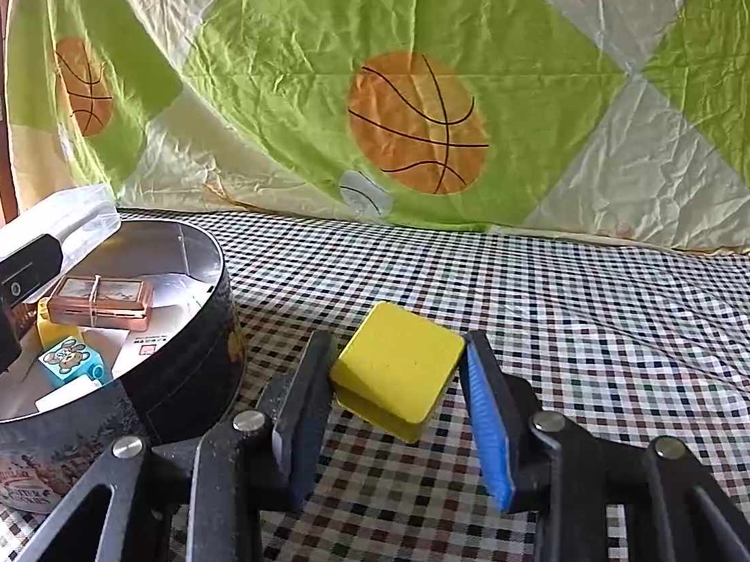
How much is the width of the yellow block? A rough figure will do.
About 3 centimetres
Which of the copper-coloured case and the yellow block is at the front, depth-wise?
The yellow block
